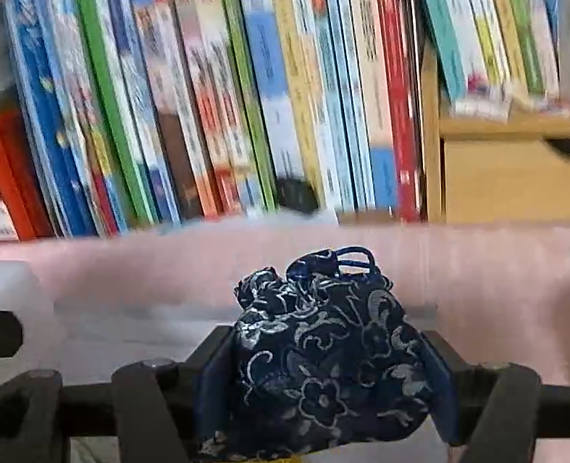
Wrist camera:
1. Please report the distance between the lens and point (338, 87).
44 cm
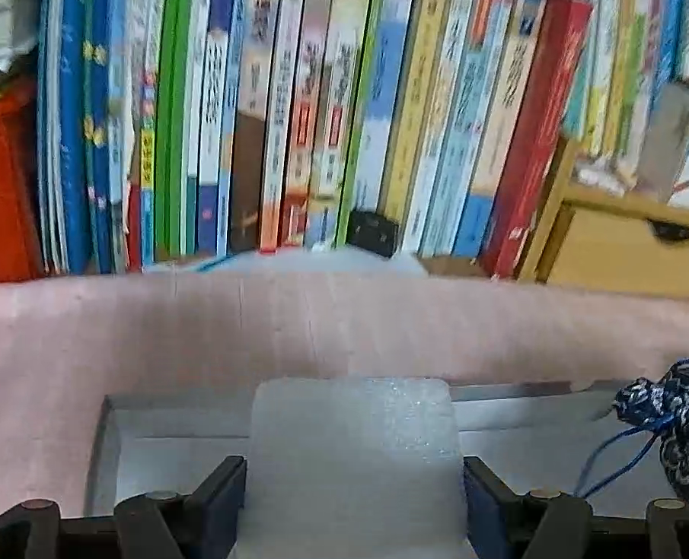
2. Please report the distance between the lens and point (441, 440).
14 cm
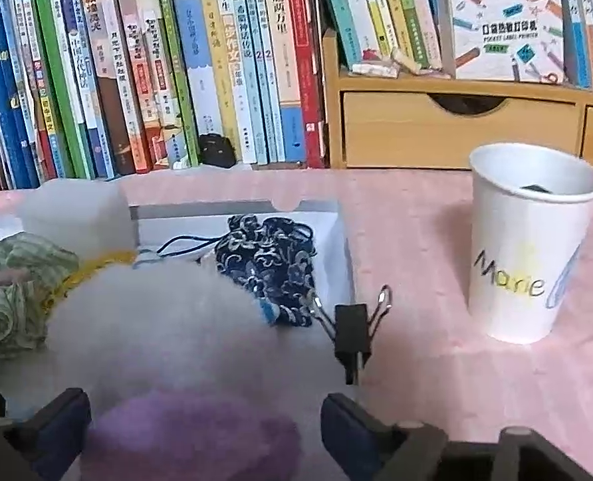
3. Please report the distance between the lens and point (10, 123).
47 cm
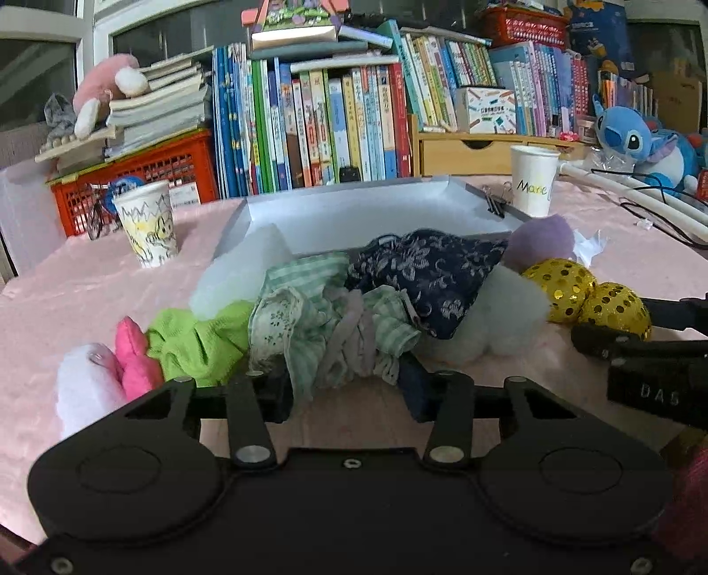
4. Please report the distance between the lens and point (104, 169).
46 cm
